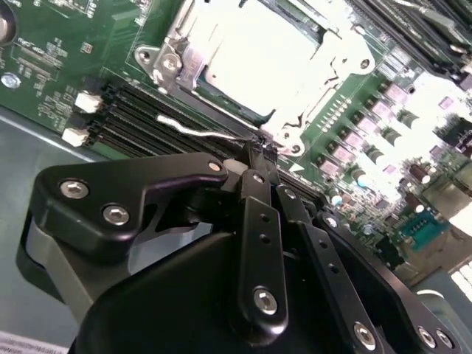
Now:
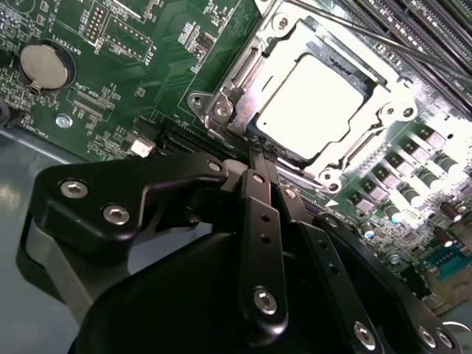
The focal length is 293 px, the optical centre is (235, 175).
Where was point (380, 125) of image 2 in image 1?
[337, 78]
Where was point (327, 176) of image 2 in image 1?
[286, 135]
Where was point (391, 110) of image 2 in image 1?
[345, 60]
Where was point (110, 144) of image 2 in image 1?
[61, 106]
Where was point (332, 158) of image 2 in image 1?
[289, 116]
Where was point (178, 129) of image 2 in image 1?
[128, 86]
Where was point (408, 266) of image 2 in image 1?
[382, 237]
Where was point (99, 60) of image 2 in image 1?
[40, 12]
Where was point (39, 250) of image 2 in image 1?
on the gripper
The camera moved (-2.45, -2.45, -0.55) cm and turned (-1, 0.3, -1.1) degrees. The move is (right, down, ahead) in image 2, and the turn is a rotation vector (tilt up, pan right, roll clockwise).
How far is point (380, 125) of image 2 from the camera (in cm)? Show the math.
Match in image 1: (337, 78)
Lens distortion: small
Without the rotation = (337, 78) rotated by (1, -0.3, 1.1) degrees = (338, 74)
Shift in y = 74 - 125 = -51 px
Pixels from centre = 74 - 175 = -101 px
Depth = (focal length · move down - pixels from centre · move ahead) / shift = (293 · (-2.45) - (-101) · (-0.55)) / (-51) = (-717.85 - 55.55) / (-51) = -773.4 / (-51) = 15.2 cm
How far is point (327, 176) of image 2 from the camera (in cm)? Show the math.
Match in image 1: (286, 135)
Lens distortion: small
Without the rotation = (286, 135) rotated by (1, -0.3, 1.1) degrees = (285, 131)
Shift in y = 131 - 176 = -45 px
Pixels from centre = 131 - 175 = -44 px
Depth = (focal length · move down - pixels from centre · move ahead) / shift = (293 · (-2.45) - (-44) · (-0.55)) / (-45) = (-717.85 - 24.2) / (-45) = -742.05 / (-45) = 16.5 cm
